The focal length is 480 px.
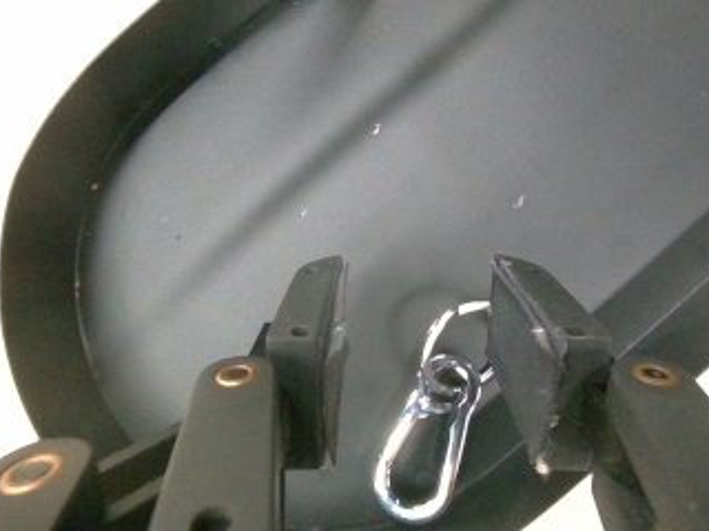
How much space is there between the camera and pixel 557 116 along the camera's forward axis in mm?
144

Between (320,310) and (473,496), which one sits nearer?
(320,310)

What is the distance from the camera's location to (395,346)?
0.143 metres

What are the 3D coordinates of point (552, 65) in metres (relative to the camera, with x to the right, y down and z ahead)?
(0.061, -0.061, 0.144)

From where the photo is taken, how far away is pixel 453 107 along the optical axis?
0.472 feet

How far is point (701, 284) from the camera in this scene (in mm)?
143

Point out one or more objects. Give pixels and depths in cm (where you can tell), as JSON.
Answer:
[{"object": "key ring", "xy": [424, 443]}, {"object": "black oval tray", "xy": [38, 275], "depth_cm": 12.7}]

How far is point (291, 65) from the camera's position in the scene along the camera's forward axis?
0.144 metres

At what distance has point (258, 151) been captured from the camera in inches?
5.64

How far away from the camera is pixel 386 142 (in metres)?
0.144

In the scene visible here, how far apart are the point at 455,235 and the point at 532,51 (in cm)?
6.1

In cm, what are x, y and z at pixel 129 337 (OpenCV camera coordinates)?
(-6.6, 2.1, 14.3)

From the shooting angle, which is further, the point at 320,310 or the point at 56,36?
the point at 56,36

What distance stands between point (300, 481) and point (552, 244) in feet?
0.339

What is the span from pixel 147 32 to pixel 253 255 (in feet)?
0.209

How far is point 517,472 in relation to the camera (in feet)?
0.443

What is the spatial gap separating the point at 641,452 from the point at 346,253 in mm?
98

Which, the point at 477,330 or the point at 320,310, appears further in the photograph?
the point at 477,330
